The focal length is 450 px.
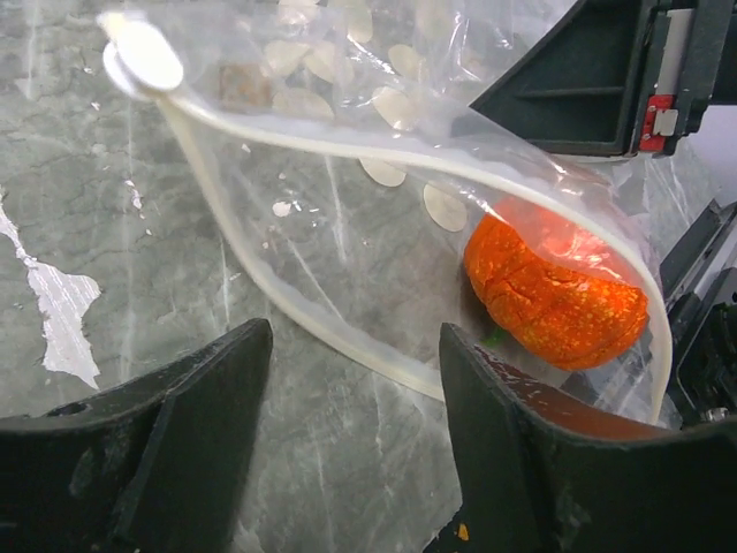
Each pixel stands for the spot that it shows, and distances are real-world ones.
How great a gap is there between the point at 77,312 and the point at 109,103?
7.7 centimetres

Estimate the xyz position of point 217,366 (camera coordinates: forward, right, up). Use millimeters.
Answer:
(104, -35, -20)

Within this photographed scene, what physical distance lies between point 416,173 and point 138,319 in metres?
0.14

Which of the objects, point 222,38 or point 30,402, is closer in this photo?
point 30,402

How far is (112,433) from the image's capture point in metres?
0.06

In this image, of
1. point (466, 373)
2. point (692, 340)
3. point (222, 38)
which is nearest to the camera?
point (466, 373)

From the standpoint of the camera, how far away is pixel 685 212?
0.40 m

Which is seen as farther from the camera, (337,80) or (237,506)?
(337,80)

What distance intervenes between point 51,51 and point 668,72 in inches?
8.59

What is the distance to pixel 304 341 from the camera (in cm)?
16.2

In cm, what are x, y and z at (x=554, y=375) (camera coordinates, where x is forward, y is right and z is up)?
(22.6, 9.4, -4.8)

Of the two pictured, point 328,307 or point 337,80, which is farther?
point 337,80

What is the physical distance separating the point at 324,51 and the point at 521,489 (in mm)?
218

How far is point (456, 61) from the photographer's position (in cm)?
28.8

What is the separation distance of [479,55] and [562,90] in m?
0.13

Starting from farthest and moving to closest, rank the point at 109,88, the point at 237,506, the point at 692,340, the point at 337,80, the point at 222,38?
the point at 692,340
the point at 337,80
the point at 222,38
the point at 109,88
the point at 237,506

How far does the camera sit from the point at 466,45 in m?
0.30

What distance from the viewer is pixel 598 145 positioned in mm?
186

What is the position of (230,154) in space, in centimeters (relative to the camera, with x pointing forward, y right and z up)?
(17.4, -5.3, 4.8)

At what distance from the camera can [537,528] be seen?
66mm

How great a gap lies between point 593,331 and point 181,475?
158 mm

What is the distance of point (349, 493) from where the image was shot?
151mm

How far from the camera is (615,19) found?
7.05 inches
